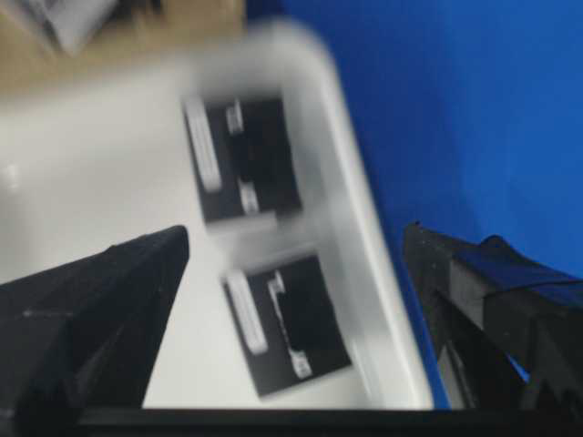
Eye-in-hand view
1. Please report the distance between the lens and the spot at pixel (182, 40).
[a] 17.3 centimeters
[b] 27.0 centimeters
[b] 27.0 centimeters
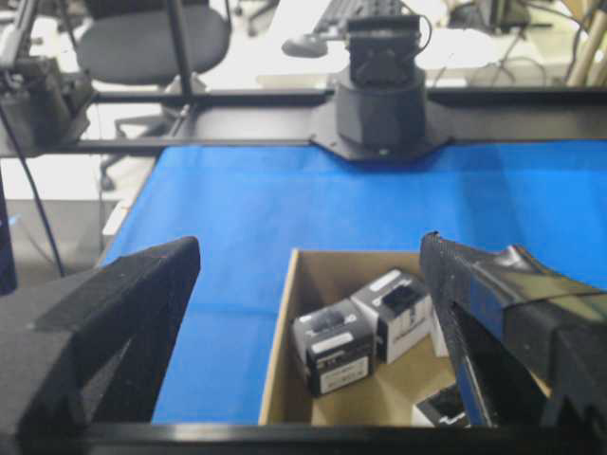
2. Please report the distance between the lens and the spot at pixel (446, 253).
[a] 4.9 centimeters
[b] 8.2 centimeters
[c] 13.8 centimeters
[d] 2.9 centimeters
[c] 13.8 centimeters
